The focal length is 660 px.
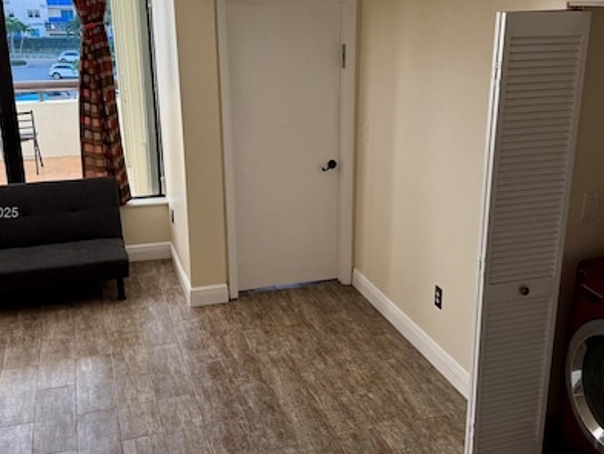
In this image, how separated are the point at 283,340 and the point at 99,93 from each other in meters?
2.26

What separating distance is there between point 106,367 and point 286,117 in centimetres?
189

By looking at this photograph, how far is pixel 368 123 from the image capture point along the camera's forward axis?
4.29m

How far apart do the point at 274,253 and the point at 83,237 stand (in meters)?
1.37

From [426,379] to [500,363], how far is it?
3.01 feet

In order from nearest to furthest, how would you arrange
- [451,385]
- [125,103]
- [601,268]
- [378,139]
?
[601,268] < [451,385] < [378,139] < [125,103]

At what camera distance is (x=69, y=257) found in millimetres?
4399

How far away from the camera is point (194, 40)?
3.97m

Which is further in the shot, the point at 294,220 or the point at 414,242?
the point at 294,220

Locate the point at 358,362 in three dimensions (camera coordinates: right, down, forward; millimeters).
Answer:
(322, 763, 3763)

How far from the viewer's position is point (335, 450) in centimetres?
303

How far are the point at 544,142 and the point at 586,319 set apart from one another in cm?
75

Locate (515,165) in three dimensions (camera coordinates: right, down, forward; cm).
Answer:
(80, -23, 246)

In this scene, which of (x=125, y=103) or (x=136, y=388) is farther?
(x=125, y=103)

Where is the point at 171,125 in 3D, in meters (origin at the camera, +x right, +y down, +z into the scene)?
(-0.90, -0.70, 4.57)

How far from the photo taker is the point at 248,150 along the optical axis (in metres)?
4.34

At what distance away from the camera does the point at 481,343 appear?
2664 mm

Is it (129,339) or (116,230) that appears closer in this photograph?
(129,339)

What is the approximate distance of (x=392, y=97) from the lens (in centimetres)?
392

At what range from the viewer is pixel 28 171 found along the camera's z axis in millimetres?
5006

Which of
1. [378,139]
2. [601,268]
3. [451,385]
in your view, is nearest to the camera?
[601,268]

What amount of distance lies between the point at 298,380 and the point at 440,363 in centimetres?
78

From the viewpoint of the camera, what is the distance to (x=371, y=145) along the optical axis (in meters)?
4.29
